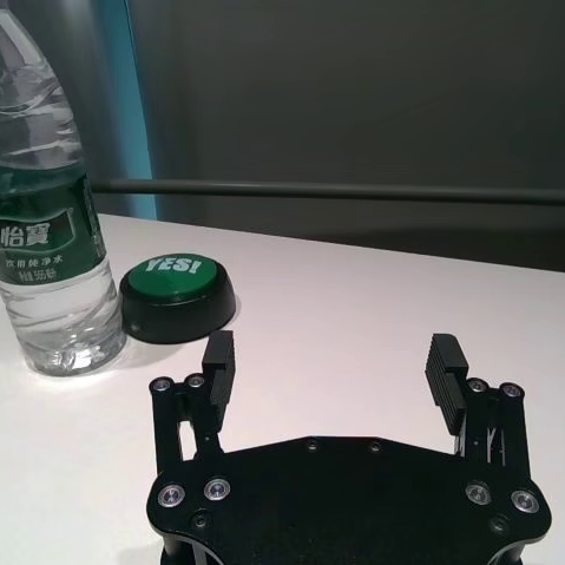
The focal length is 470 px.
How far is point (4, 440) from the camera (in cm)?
24.6
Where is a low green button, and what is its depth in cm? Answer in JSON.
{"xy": [177, 296], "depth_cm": 31.5}
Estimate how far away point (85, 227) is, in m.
0.263
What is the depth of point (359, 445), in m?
0.112
